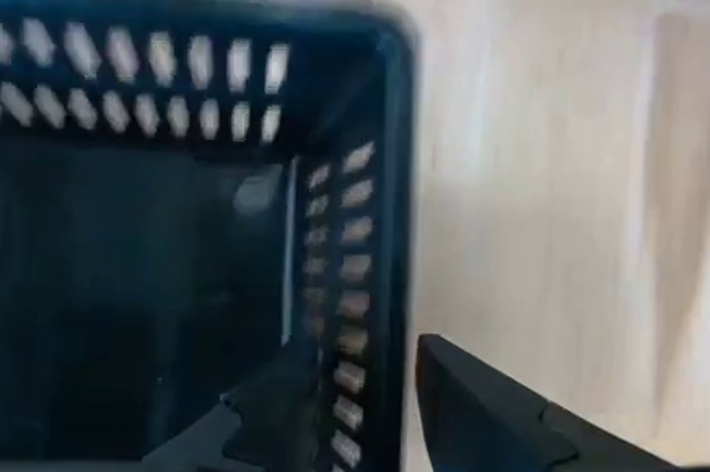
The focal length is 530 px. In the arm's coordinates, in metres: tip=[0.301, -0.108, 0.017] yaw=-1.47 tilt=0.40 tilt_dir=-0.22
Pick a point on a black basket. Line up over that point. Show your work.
Black basket: pixel (108, 165)
Going straight down, the gripper lands at: (376, 360)
Offset right in the image ≈ -0.062 m
Offset up in the image ≈ 0.045 m
Image right, in the arm's axes = (cos(yaw), sin(yaw)) = (cos(-1.47), sin(-1.47)) = (0.101, -0.995)
Image up, in the arm's axes = (-sin(yaw), cos(yaw)) = (0.995, 0.101)
Move = offset right * image right + offset up * image up = -0.062 * (0.101, -0.995) + 0.045 * (0.995, 0.101) = (0.039, 0.066) m
New position = tip + move = (0.301, -0.108) + (0.039, 0.066) = (0.340, -0.042) m
Length of the move = sqrt(0.039^2 + 0.066^2) = 0.077 m
Lined up already (within 0.02 m)? 0.077 >= 0.02, so no
